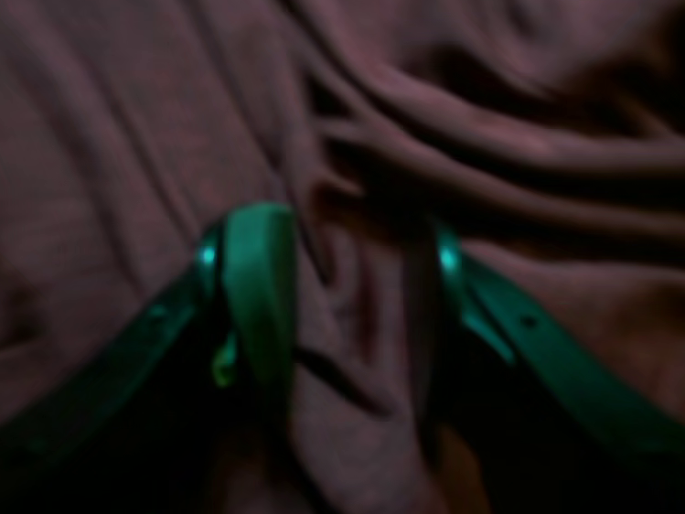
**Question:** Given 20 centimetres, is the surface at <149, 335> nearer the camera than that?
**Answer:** Yes.

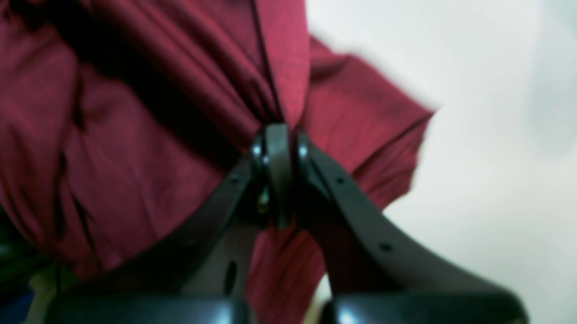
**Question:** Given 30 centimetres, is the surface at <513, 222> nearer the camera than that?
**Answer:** Yes.

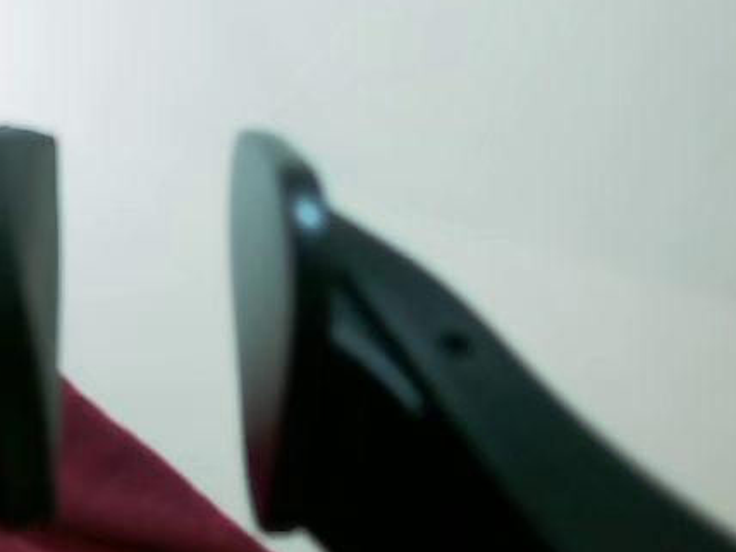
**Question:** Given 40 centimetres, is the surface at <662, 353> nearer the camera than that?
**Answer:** Yes.

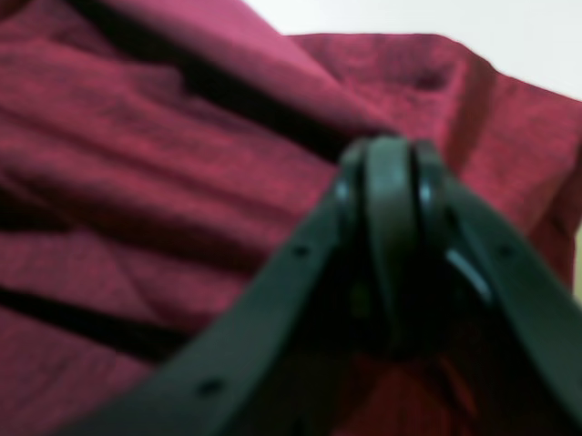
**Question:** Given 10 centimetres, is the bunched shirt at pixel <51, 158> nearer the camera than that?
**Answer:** No.

